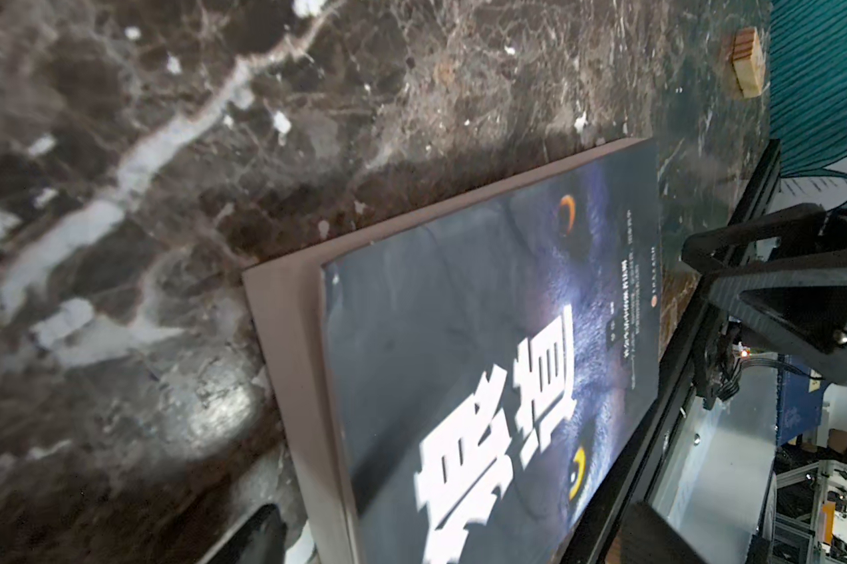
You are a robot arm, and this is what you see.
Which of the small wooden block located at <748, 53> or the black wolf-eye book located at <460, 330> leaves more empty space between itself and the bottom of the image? The small wooden block.
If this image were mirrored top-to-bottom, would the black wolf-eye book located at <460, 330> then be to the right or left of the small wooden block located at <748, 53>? Left.
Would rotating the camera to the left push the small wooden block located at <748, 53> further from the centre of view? Yes.
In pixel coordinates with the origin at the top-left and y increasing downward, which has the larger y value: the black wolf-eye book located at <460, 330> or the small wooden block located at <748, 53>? The black wolf-eye book.
